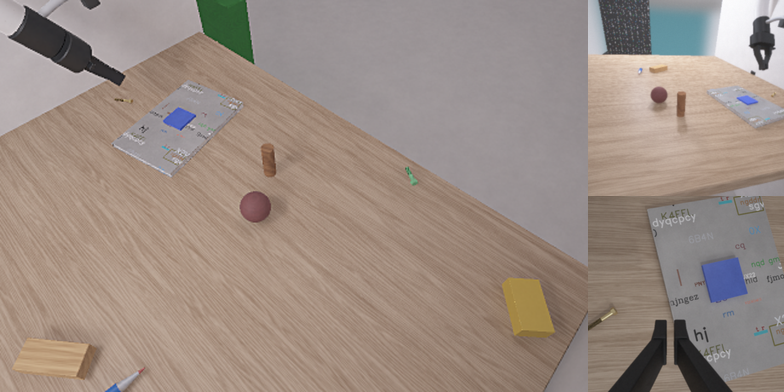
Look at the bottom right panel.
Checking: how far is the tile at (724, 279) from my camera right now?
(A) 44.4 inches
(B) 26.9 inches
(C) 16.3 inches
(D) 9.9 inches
D
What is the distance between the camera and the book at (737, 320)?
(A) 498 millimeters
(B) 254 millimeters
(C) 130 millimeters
B
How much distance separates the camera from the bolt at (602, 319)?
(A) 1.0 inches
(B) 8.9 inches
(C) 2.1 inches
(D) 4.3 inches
B
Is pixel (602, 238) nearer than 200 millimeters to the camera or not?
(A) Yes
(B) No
B
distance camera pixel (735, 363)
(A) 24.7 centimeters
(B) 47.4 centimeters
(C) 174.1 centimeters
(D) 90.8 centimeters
A
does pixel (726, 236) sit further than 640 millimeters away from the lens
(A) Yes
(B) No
B
